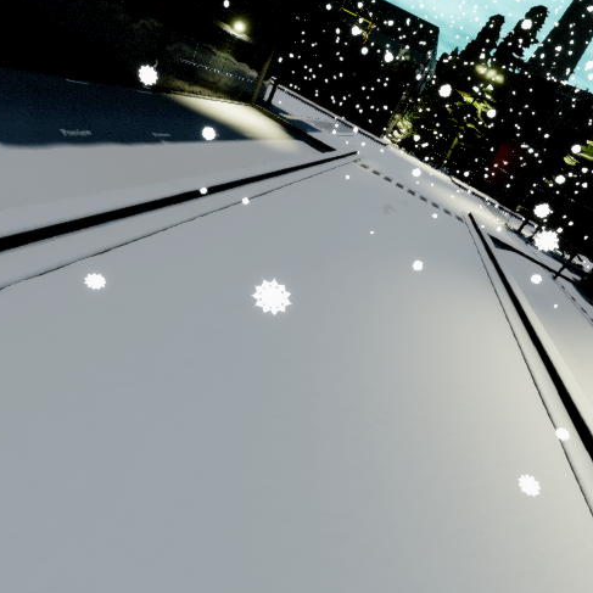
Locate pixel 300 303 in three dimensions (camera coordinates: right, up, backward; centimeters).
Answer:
(6, -9, -567)

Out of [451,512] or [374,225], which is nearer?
[451,512]

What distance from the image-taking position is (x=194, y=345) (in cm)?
406

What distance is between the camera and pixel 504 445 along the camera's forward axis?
16.7 ft

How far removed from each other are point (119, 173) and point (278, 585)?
6801 mm

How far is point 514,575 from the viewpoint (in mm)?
3523

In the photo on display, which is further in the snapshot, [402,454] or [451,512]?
[402,454]

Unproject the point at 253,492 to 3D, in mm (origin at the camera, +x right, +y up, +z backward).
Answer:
(-323, -1490, -3077)

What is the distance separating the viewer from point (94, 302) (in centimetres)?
393

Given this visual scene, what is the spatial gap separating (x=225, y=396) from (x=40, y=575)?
5.82 ft

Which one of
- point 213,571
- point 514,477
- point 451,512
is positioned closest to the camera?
point 213,571

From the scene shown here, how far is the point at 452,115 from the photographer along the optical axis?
39351 millimetres

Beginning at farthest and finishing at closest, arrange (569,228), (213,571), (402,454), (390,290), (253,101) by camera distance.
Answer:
1. (569,228)
2. (253,101)
3. (390,290)
4. (402,454)
5. (213,571)

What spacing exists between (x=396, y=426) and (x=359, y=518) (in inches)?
52.1

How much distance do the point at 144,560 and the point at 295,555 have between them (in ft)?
3.35

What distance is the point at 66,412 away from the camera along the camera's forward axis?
2.93 meters

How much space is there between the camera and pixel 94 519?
2.49 meters

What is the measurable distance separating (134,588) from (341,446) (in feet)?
6.74

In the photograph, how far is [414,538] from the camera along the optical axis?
338 centimetres

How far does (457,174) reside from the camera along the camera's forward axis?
4582 cm

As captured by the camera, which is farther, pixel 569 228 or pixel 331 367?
pixel 569 228

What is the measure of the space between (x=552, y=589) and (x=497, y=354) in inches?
173

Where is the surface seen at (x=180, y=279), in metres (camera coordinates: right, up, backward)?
(-1.44, 0.23, -4.89)
